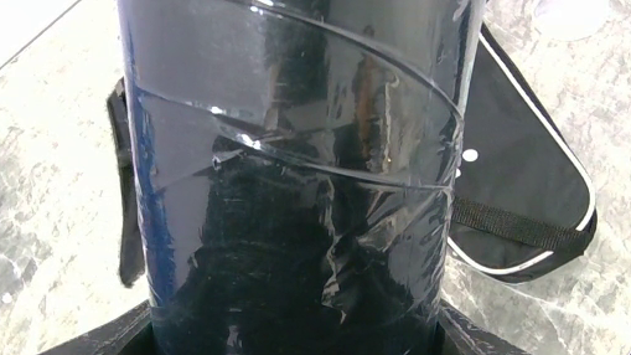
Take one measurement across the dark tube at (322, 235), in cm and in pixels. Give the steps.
Real size: about 6.0 cm
Edges: (143, 235), (446, 235)
Apparent size = 446 - 143 = 303 px
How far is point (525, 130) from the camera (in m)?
0.359
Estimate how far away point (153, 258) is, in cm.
9.3
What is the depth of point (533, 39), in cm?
44.7
